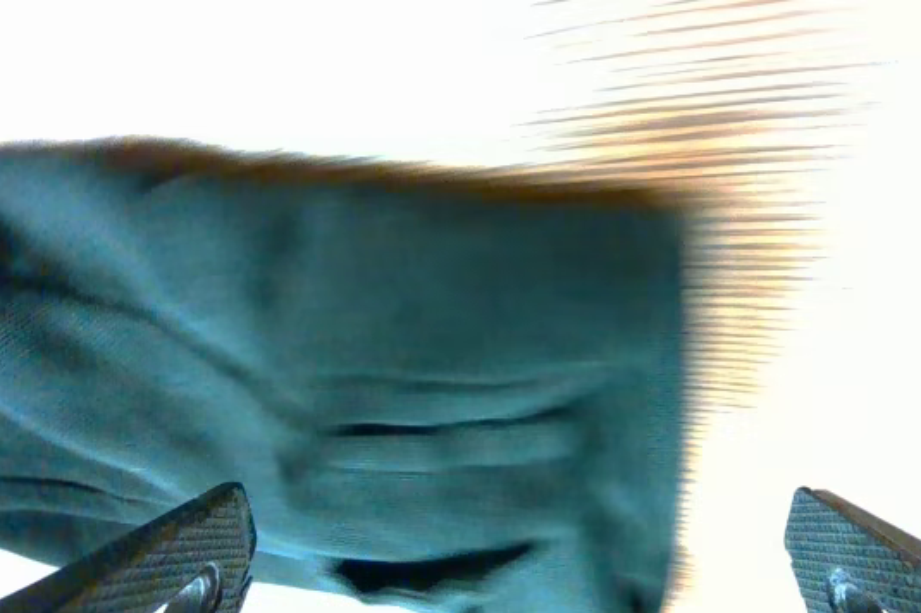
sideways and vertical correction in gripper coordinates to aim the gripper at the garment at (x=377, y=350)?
left 26 mm, up 25 mm
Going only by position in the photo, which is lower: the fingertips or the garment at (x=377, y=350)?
the fingertips
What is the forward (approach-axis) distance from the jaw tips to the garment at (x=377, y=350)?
12 mm
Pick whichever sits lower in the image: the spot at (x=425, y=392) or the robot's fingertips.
the robot's fingertips
